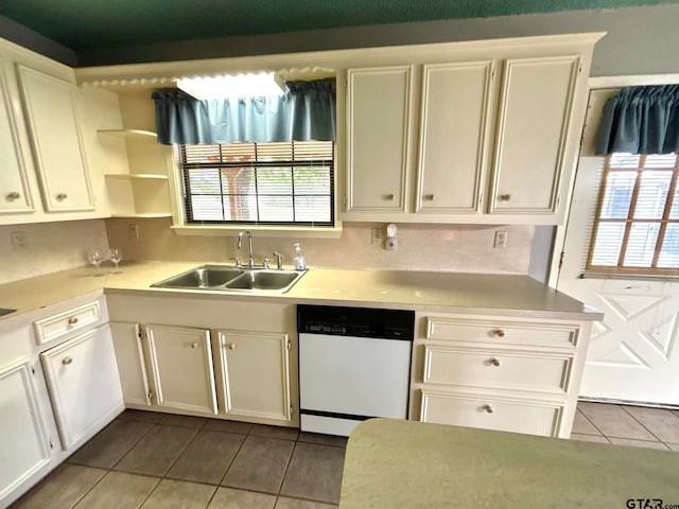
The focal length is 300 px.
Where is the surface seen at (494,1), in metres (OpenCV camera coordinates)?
(0.86, -1.40, 1.65)

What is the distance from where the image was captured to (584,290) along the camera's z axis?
205 centimetres

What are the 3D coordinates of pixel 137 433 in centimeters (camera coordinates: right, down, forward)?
(-127, 113, 188)

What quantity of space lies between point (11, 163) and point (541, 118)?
282 centimetres

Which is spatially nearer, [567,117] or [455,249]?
[567,117]

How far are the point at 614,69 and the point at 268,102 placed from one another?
2107 mm

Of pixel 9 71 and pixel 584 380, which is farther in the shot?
pixel 584 380

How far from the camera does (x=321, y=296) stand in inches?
65.4

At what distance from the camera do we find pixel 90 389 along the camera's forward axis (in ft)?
5.80

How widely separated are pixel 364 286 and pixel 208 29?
1.94 meters

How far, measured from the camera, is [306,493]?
1.51 m

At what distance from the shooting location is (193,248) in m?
2.38

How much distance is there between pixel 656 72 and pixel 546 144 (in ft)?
2.94

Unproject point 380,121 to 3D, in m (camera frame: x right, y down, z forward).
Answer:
(0.23, -0.76, 1.69)

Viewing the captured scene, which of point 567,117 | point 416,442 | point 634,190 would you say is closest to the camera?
point 416,442

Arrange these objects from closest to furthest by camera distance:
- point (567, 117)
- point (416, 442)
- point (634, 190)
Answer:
point (416, 442) < point (567, 117) < point (634, 190)

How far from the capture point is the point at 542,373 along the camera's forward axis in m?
1.55

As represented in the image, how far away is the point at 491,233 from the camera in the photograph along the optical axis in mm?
2027

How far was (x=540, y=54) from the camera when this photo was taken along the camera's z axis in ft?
4.93

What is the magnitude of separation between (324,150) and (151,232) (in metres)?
1.55

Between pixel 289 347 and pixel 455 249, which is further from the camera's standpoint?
pixel 455 249

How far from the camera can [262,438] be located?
72.7 inches

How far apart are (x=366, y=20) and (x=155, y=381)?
104 inches
